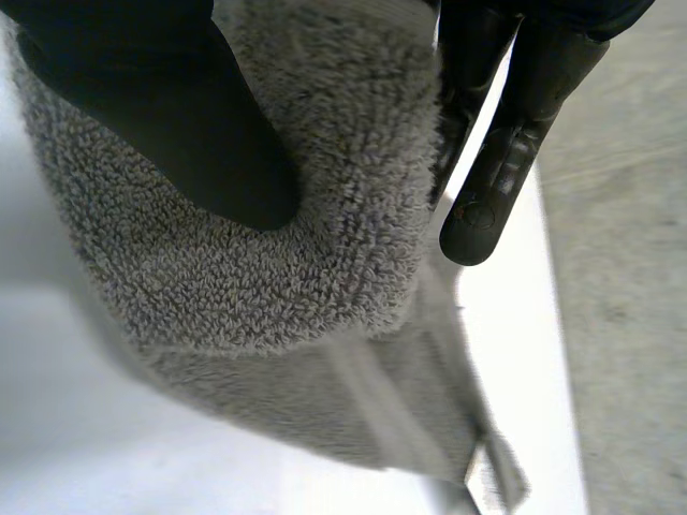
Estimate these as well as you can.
(1) How far does the surface at 627,143 lie from the point of view of this shot, in meters?
Solution: 0.59
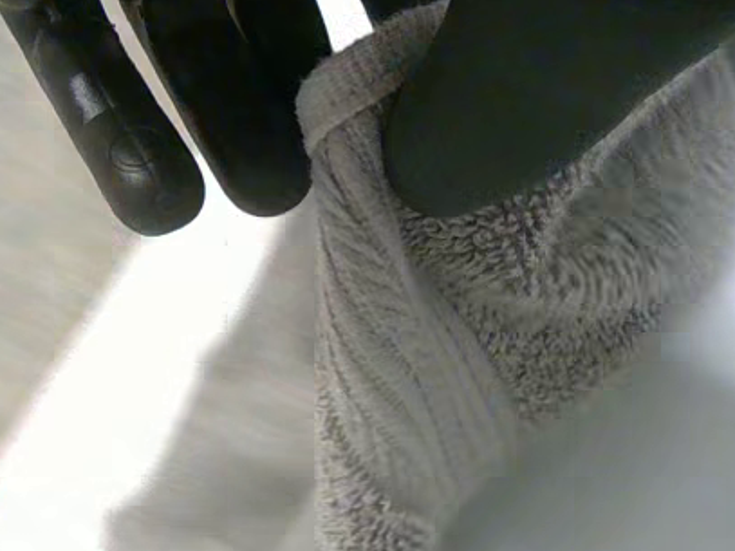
(2) How far does the surface at 55,289 lie from the point of view of this shot, in meters?
Solution: 0.63
